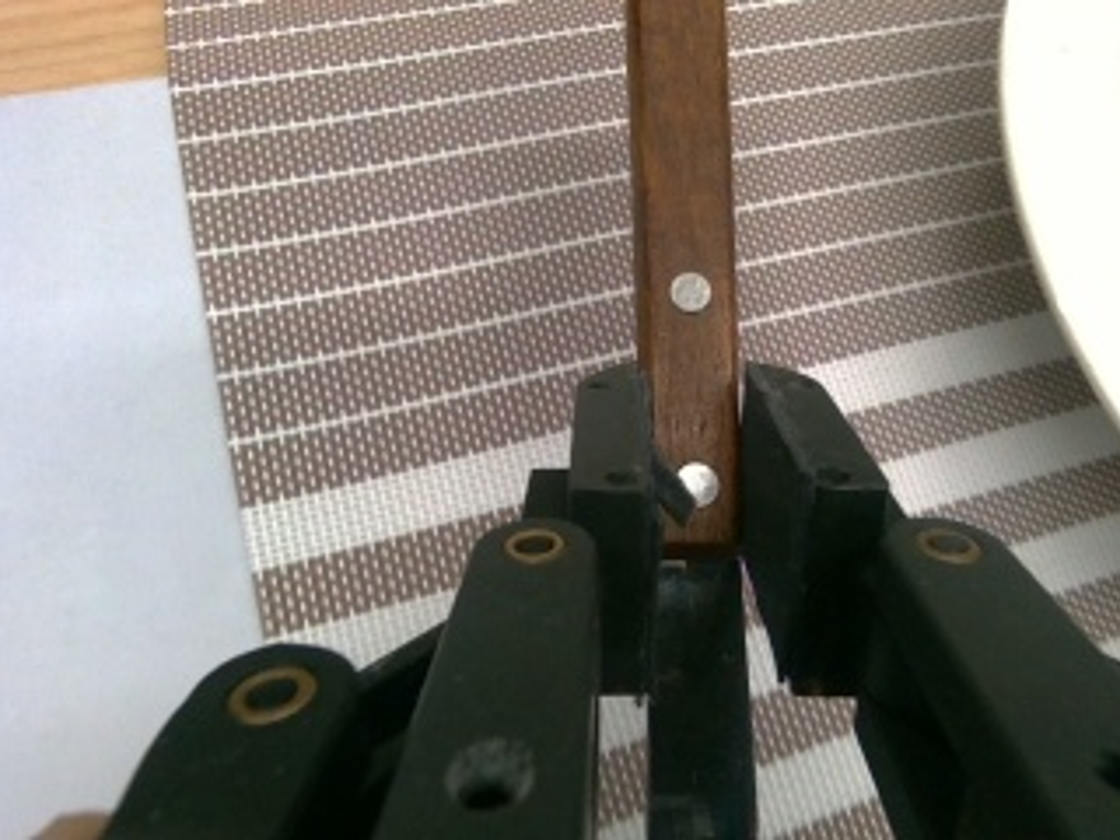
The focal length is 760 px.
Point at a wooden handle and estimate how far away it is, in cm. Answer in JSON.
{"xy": [694, 411], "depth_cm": 9.7}
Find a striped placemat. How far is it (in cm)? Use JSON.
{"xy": [400, 127], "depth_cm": 15.9}
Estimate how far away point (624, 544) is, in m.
0.08
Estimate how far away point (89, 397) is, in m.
0.14
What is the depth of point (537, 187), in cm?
15.9
